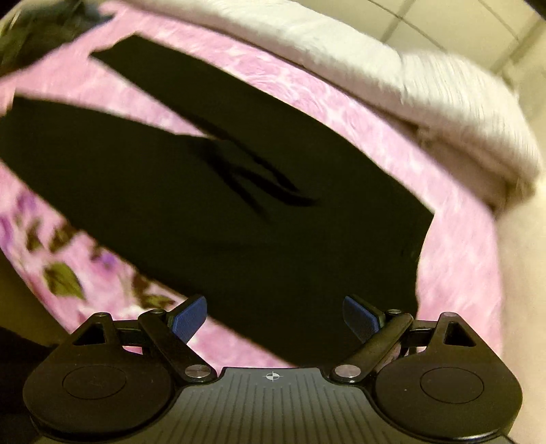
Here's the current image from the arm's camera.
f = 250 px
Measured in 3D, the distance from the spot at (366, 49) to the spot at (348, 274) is 81.2 centimetres.
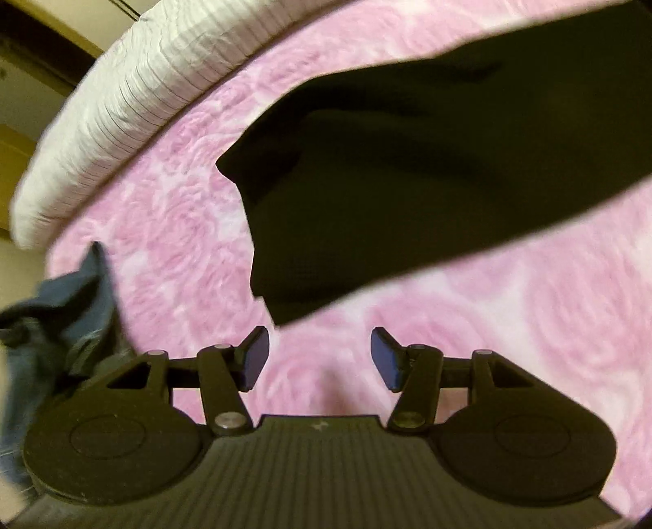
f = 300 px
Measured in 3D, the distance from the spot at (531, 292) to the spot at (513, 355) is 4.8 centimetres.
